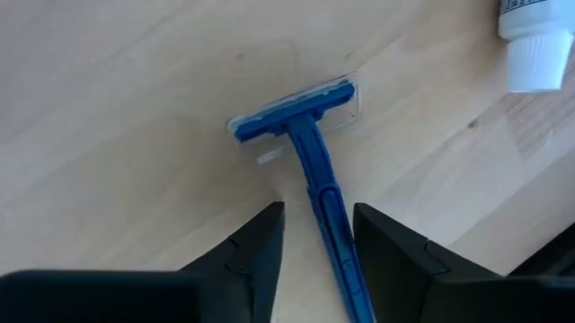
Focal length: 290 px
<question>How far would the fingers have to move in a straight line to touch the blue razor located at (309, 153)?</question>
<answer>2.8 cm</answer>
